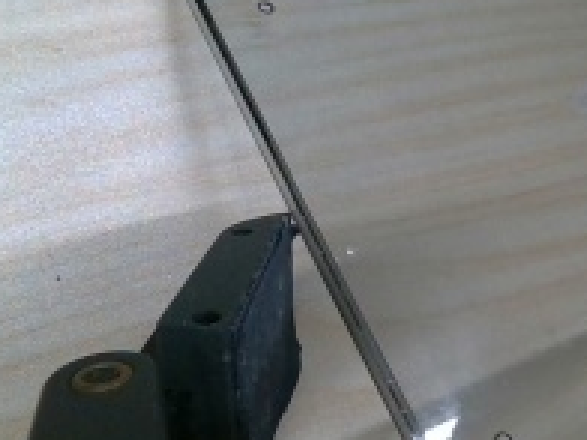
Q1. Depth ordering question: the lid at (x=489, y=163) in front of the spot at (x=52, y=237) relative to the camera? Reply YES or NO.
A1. NO.

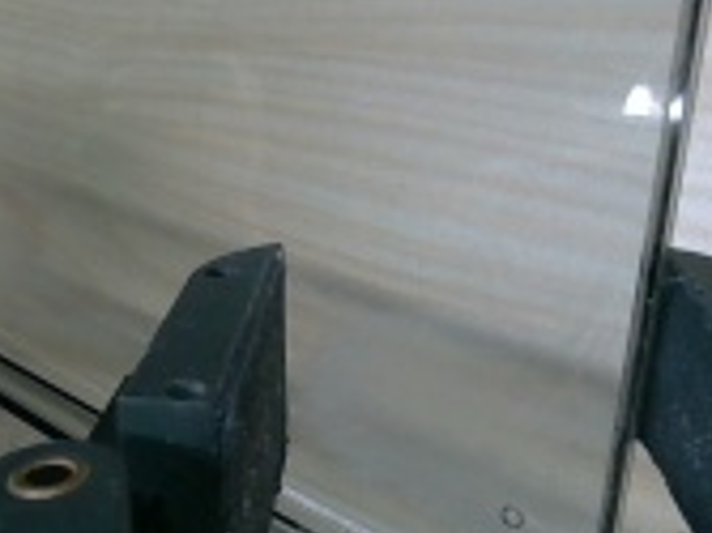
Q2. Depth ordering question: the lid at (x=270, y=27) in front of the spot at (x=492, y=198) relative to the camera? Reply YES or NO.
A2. NO.

